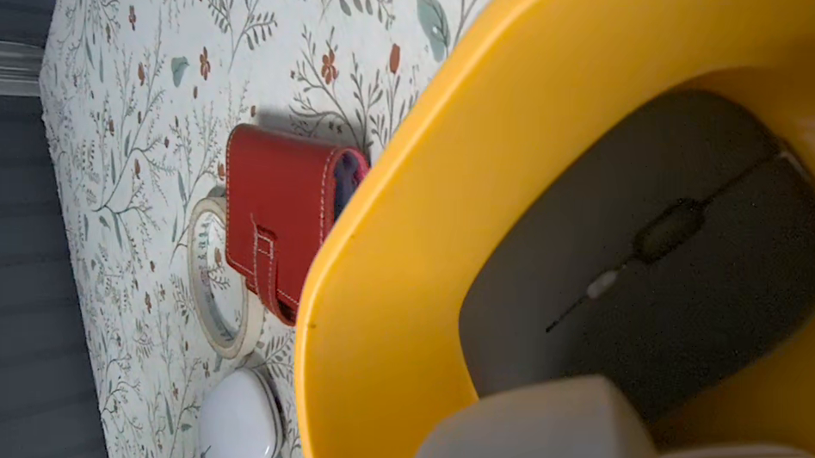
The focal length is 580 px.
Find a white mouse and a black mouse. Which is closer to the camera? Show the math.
White mouse: pixel (239, 418), depth ≈ 32.3 cm
Black mouse: pixel (664, 264), depth ≈ 12.1 cm
Comparison: 12.1 < 32.3
Closer: black mouse
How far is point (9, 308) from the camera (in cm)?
67.4
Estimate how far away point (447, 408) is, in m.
0.18
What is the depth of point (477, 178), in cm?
13.0
